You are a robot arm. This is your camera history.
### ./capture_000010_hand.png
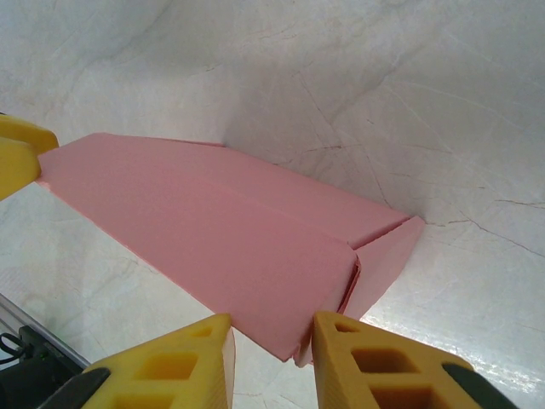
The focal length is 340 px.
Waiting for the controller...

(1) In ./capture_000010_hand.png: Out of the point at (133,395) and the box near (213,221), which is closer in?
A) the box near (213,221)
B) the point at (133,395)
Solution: B
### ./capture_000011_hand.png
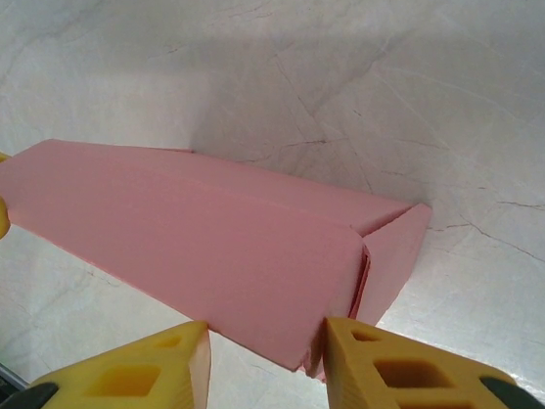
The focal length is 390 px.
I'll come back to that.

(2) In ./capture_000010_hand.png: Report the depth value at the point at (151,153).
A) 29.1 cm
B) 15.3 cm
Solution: B
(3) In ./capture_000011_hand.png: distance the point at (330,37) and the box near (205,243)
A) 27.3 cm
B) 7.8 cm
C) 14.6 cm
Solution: C
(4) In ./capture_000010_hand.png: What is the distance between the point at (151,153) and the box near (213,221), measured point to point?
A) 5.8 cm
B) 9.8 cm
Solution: A
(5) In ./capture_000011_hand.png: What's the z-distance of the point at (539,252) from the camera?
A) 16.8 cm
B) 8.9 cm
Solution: A
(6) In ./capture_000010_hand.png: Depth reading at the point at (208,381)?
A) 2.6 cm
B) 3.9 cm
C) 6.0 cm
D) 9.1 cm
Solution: C
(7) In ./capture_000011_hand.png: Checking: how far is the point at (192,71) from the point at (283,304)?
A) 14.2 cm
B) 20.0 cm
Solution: B
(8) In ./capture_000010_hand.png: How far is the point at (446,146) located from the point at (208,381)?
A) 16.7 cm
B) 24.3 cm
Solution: A
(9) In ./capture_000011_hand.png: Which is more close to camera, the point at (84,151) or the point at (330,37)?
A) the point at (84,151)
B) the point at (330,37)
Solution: A
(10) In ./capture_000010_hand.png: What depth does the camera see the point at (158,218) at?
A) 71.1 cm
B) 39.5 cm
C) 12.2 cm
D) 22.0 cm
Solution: C
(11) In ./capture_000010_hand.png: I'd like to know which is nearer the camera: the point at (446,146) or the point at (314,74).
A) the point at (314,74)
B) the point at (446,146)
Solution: B
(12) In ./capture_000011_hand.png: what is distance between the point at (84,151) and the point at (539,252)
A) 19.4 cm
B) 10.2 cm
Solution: A
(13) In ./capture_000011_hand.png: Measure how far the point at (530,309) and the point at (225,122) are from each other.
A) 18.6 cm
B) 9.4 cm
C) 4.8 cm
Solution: A
